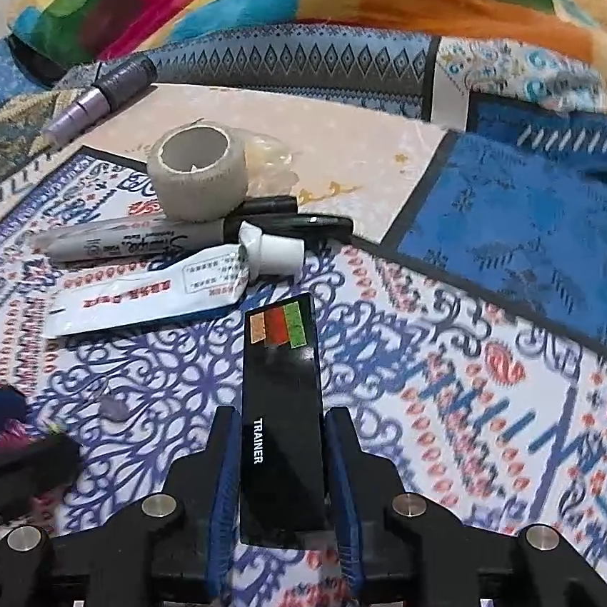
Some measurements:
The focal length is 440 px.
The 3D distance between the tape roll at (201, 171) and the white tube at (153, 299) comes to 0.049 metres.
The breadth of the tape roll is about 0.036 metres.
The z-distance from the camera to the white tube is 0.155 metres.
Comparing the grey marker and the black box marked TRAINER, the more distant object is the grey marker.
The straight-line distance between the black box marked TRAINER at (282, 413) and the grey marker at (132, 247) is 0.095 metres.
